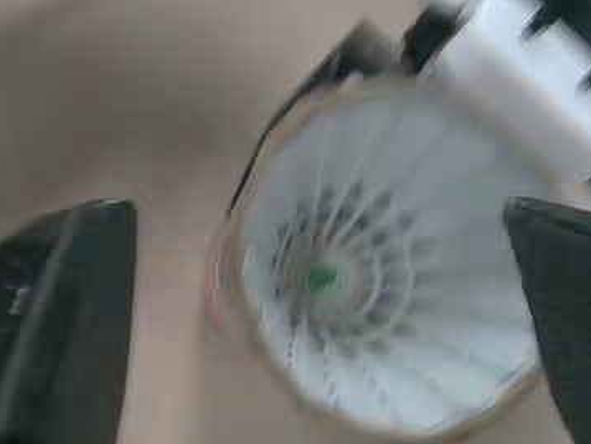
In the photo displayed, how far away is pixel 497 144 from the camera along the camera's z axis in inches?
5.84

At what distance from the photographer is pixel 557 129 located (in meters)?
0.143

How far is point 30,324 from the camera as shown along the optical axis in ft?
0.200

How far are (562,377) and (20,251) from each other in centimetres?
6.9

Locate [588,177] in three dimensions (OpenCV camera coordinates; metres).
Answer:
(0.065, -0.010, 0.146)

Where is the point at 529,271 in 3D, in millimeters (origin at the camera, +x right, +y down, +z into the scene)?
(34, 7, 96)

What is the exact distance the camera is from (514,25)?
0.151m

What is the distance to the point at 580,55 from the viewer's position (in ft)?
0.527

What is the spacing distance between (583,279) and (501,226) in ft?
0.227

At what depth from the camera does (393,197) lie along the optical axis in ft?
0.514

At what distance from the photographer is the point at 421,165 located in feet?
0.499

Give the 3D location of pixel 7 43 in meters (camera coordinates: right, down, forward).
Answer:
(-0.118, -0.073, 0.250)

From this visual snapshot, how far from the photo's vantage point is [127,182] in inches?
10.04

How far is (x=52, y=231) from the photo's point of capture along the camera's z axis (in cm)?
7.4
